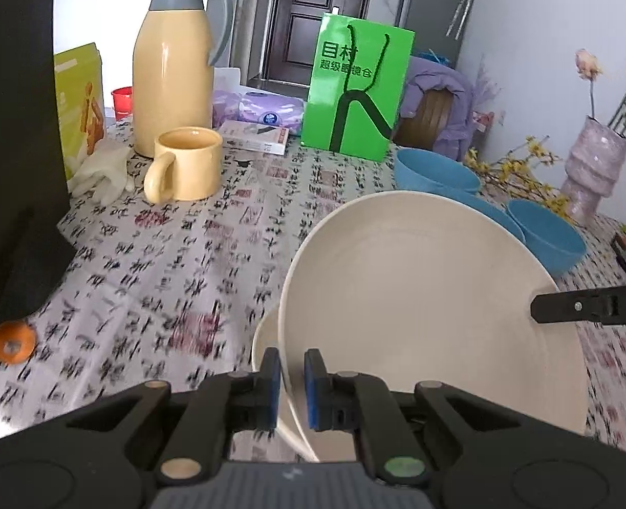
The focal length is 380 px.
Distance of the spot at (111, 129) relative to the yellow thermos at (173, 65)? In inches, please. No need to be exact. Approximately 10 in.
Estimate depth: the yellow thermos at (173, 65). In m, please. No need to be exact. Approximately 0.51 m.
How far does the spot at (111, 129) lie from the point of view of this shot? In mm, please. Approximately 675 mm.
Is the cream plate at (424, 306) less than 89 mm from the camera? No.
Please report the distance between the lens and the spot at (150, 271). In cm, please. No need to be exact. Approximately 38 cm.
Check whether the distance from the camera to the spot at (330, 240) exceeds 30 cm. No.
